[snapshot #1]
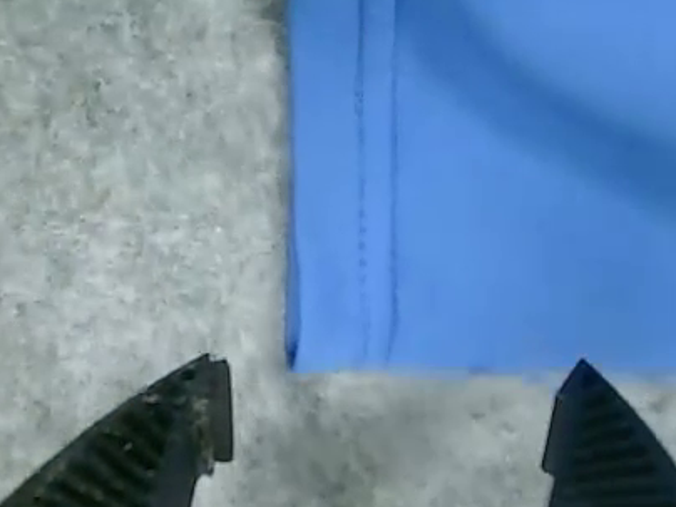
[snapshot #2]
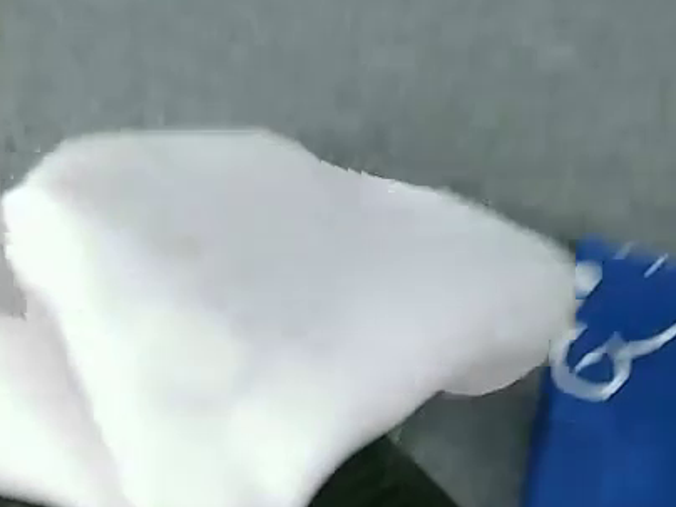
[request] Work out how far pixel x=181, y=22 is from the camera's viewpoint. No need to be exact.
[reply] 35 cm
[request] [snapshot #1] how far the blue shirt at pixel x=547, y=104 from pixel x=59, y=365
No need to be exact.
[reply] 10 cm
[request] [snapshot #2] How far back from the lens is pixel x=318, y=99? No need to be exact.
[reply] 35 cm
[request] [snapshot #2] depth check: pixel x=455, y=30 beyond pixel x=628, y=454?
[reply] yes
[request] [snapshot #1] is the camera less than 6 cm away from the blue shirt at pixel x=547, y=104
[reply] no
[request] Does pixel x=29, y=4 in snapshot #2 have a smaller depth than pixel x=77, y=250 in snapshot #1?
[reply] no
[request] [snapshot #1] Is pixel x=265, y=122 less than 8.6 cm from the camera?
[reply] no
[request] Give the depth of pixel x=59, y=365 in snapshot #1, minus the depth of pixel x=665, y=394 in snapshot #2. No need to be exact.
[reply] -17 cm
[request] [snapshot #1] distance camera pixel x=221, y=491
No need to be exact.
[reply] 16 cm
